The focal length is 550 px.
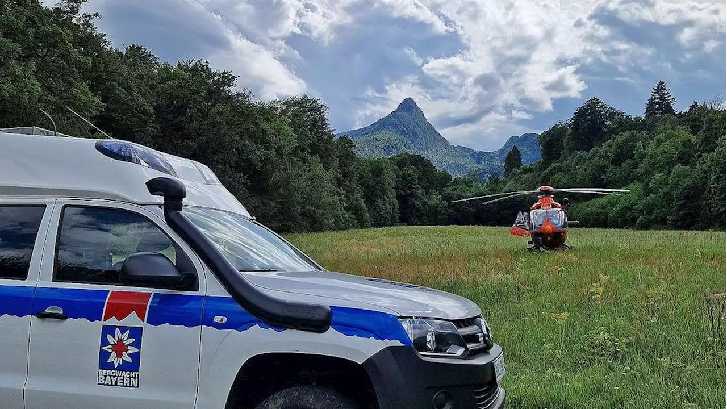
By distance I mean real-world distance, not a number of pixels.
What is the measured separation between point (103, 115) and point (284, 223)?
23770mm

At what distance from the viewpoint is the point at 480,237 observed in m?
31.5

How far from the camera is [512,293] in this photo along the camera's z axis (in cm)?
1058

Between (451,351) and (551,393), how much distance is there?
2.57m

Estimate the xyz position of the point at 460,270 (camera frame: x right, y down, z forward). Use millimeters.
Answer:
(2430, 1646, 13922)

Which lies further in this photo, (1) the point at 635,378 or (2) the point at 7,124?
(2) the point at 7,124

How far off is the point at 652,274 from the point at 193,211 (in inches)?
431

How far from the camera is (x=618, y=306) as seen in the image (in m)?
8.95

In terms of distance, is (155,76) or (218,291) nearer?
(218,291)

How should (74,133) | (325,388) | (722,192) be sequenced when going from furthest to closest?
(722,192), (74,133), (325,388)

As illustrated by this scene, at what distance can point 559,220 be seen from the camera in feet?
63.5

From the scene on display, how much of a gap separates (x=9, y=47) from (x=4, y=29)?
2138 millimetres

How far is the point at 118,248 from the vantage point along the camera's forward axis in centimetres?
361

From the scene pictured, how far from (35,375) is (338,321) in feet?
6.28

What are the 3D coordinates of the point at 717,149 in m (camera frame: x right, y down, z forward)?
(38.46, -5.95, 60.25)

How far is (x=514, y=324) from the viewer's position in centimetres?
813

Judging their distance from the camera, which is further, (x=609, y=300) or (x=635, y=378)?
(x=609, y=300)

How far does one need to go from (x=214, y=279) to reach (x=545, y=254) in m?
16.3

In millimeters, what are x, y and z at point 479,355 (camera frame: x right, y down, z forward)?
(721, 937, 3445)

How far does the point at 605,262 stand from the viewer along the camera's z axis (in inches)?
571

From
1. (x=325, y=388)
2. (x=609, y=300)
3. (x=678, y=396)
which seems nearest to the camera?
(x=325, y=388)

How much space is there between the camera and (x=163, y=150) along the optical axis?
4403 cm

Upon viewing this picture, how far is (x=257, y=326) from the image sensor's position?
3127mm
